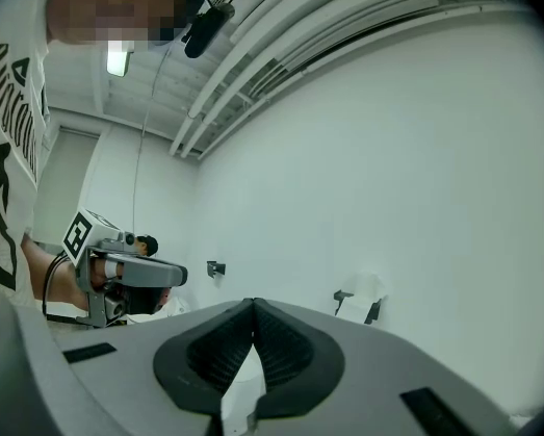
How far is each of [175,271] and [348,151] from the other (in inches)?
33.93

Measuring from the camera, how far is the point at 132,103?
1.32 meters

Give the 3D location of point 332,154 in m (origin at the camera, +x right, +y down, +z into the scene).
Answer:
(0.327, -0.337, 0.794)

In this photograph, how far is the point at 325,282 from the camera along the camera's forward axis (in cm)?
69.6

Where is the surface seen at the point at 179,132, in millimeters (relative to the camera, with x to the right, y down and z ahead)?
(-1111, -1065, 1588)

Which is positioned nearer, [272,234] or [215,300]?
[272,234]

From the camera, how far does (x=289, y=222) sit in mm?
909

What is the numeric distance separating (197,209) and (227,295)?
1.33 metres

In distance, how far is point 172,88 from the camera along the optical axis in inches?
51.46

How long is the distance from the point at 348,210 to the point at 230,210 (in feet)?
3.30

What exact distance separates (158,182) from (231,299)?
6.291ft

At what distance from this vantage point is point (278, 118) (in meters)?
1.17

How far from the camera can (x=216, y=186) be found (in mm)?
1701

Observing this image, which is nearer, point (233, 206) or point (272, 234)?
point (272, 234)

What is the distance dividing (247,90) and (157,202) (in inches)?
71.63

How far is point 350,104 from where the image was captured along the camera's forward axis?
2.463 ft

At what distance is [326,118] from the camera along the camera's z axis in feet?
2.79

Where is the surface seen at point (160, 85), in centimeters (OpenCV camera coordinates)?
(-123.8, -156.4, 122.5)

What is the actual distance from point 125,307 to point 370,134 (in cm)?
101.3

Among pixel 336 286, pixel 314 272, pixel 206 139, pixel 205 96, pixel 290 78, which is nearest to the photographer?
pixel 336 286

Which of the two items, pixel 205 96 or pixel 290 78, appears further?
pixel 205 96

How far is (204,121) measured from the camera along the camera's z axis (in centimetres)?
144.6

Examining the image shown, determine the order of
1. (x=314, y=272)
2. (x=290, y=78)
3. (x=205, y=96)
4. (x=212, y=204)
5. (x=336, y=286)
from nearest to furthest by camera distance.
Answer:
(x=336, y=286), (x=314, y=272), (x=290, y=78), (x=205, y=96), (x=212, y=204)
